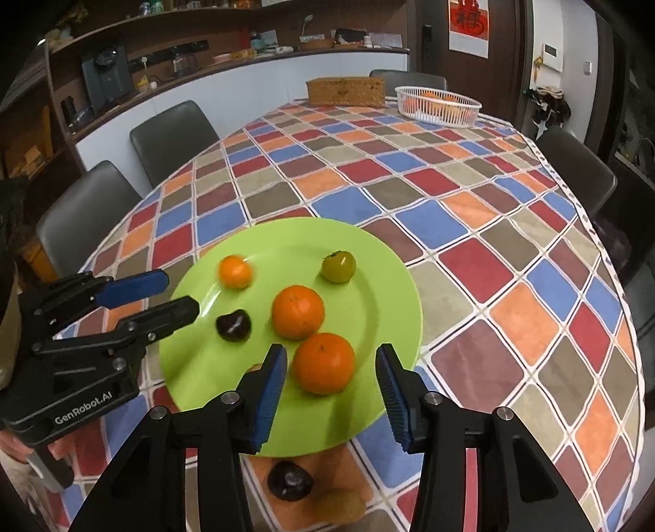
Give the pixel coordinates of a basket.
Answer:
[437,105]

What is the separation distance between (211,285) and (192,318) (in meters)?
0.10

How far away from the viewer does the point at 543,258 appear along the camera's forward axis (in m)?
0.23

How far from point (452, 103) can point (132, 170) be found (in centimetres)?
110.0

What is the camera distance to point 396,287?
19.8 centimetres

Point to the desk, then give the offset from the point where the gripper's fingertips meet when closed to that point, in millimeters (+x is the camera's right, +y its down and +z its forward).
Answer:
(491, 229), offset (196, -101, 133)

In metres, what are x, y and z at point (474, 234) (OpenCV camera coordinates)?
(0.167, -0.055, 0.258)

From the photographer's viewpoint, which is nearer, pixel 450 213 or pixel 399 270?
pixel 399 270

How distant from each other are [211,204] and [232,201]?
3.8 cm

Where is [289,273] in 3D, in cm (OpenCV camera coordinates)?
(-3.9, -0.8, 23.3)

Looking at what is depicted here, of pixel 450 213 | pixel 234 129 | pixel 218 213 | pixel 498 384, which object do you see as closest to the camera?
pixel 498 384

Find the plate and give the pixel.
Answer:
(393,287)

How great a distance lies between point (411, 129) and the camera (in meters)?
0.49

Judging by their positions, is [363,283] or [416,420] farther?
[363,283]

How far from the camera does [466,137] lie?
18.82 inches

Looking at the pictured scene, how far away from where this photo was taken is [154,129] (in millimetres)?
673

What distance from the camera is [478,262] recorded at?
0.762 feet

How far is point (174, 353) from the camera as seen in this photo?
0.17 metres

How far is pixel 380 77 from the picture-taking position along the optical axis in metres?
0.83

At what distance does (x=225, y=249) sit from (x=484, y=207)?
0.33 meters
